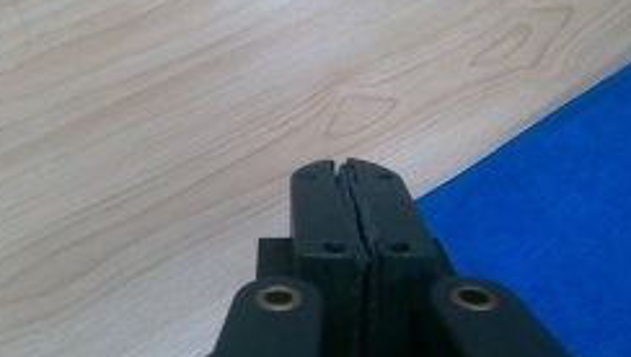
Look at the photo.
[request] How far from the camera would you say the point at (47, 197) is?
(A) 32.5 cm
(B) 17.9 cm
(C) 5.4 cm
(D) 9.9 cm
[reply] (B) 17.9 cm
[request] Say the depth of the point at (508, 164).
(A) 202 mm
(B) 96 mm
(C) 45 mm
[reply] (A) 202 mm
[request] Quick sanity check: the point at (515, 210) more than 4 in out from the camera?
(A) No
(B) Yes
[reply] (B) Yes
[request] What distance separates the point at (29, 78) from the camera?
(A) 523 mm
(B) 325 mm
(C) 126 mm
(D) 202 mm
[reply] (D) 202 mm
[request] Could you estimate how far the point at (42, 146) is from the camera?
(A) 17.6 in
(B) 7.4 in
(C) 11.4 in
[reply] (B) 7.4 in
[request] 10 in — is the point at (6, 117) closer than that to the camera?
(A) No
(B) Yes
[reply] (B) Yes
